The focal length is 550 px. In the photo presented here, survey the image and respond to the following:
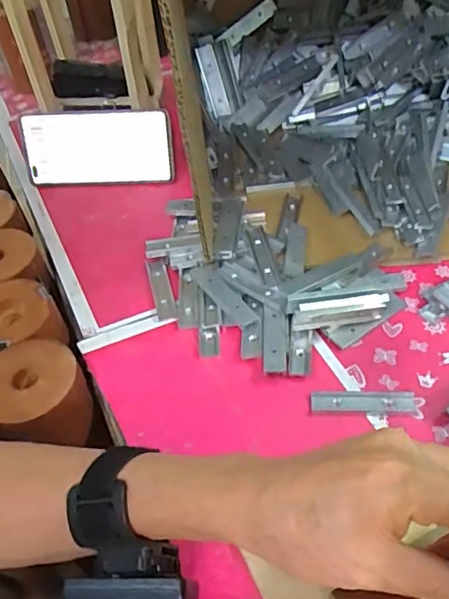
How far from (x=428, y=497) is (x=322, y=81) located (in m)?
0.58

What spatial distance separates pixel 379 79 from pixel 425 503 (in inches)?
20.88

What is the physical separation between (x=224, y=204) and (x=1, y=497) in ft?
1.20

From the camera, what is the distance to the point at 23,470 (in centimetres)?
30.2

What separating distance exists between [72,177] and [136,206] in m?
0.09

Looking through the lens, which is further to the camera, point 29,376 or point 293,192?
point 293,192

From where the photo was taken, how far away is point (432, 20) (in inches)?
25.40

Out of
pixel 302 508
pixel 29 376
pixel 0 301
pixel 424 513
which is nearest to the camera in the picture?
pixel 424 513

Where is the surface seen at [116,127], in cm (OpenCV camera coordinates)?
(-11.6, -18.4, 62.8)

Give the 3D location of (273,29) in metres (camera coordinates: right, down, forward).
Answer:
(0.061, -0.322, 0.704)

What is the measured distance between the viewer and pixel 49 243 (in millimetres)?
581

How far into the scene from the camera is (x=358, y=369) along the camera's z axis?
1.458 feet

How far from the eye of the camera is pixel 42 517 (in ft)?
0.96

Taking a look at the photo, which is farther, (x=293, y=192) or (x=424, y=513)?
(x=293, y=192)

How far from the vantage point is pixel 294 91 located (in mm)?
680

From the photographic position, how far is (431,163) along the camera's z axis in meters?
0.58

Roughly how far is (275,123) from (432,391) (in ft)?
1.29

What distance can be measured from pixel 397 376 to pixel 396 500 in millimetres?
240

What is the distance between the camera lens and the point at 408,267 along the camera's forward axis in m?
0.52

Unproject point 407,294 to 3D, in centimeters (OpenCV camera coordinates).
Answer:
(16.7, -0.3, 49.9)

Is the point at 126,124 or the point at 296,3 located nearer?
the point at 126,124

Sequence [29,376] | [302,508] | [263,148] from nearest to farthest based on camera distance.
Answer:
[302,508], [29,376], [263,148]

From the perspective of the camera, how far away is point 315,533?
223 mm
